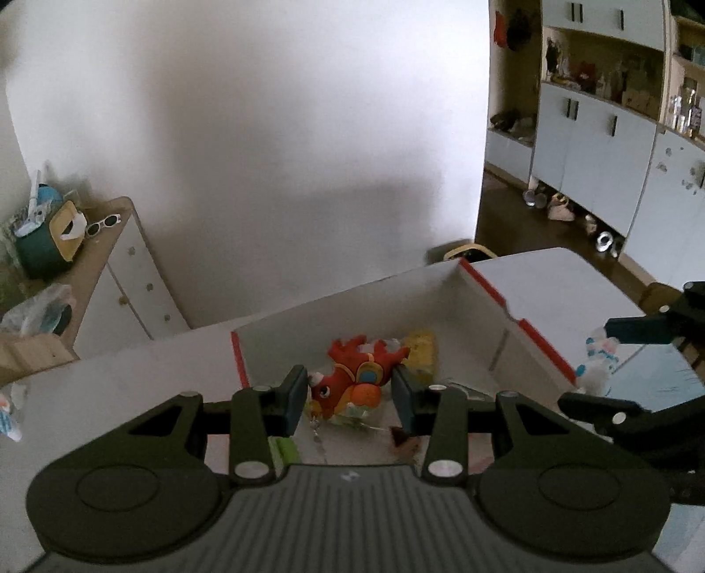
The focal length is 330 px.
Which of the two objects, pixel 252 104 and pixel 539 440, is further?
pixel 252 104

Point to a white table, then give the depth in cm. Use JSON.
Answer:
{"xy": [564, 291], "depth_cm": 45.8}

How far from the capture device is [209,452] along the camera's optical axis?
12.42 inches

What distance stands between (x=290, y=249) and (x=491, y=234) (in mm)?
1407

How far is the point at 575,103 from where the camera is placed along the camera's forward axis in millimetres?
1487

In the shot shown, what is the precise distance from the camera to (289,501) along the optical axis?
48 millimetres

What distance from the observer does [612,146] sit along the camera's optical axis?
1.354 meters

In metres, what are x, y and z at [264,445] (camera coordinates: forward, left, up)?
(0.066, 0.019, -0.034)

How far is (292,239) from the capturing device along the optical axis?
44.01 inches

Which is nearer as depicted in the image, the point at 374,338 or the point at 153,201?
the point at 374,338

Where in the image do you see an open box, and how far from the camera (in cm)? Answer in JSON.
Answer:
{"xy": [485, 287], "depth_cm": 33.7}

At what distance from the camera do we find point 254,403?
8.8 centimetres

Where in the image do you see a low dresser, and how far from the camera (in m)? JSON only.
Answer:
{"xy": [132, 273], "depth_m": 0.761}

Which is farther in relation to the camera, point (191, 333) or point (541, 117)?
point (541, 117)

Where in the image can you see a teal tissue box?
(49, 238)

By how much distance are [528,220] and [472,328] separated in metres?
2.076

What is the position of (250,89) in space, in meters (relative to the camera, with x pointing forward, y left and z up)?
(0.768, 0.277, 0.568)

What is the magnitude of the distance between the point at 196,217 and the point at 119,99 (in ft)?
1.531

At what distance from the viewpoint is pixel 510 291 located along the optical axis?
1.540ft

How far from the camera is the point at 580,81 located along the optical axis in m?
1.525

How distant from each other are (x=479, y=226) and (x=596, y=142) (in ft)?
3.363
